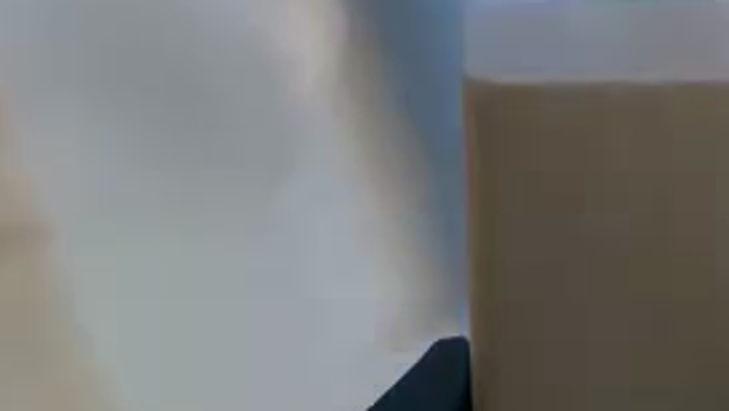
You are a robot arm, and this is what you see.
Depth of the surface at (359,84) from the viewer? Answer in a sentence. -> It's roughly 9.6 inches from the lens.
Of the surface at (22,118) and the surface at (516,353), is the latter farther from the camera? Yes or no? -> no
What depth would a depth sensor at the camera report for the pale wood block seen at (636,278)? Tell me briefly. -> 2.8 inches from the camera.
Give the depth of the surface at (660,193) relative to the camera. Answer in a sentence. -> That's 2.7 inches.
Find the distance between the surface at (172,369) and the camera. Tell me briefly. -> Roughly 6.6 inches.
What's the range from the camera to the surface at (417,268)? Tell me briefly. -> About 9.7 inches.
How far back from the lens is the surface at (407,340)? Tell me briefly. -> 9.2 inches.
